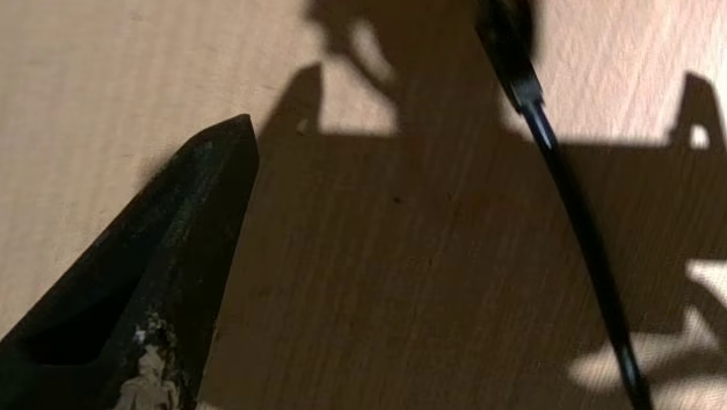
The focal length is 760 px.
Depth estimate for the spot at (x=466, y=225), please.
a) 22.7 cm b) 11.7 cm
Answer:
a)
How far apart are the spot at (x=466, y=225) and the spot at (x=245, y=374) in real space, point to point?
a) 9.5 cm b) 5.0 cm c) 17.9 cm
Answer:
a)
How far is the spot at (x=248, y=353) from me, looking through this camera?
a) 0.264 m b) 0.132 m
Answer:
a)
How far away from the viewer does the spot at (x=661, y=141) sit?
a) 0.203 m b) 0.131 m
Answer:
a)
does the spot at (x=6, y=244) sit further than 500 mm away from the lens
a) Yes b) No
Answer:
b)
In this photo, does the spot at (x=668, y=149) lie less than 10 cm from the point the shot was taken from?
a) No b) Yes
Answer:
a)
